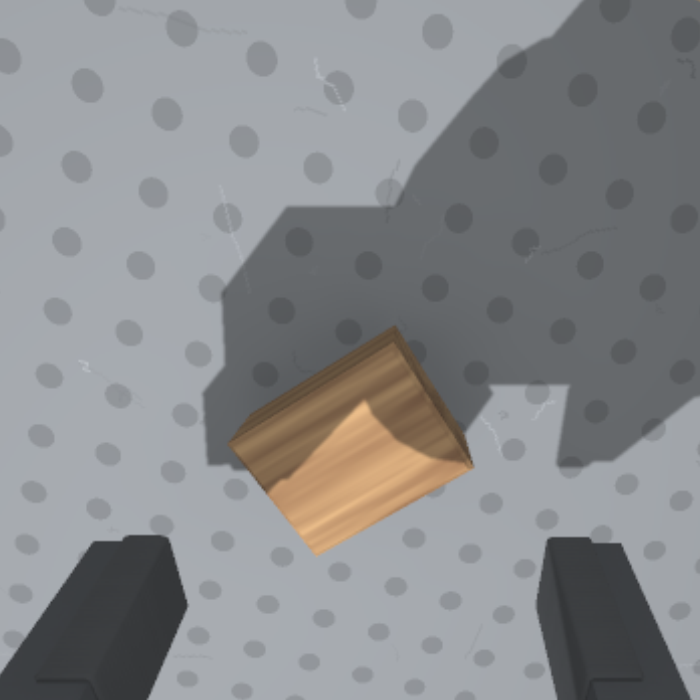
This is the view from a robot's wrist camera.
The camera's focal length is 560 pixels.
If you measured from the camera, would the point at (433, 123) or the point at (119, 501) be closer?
The point at (433, 123), by the look of it.
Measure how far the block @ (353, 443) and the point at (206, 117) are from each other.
Approximately 7.4 cm.
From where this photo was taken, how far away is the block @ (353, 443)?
Roughly 11.7 cm.
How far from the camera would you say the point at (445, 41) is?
Approximately 11.9 cm.
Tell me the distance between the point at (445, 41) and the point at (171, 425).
About 10.5 cm.
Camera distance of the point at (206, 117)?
12.7 cm or so.
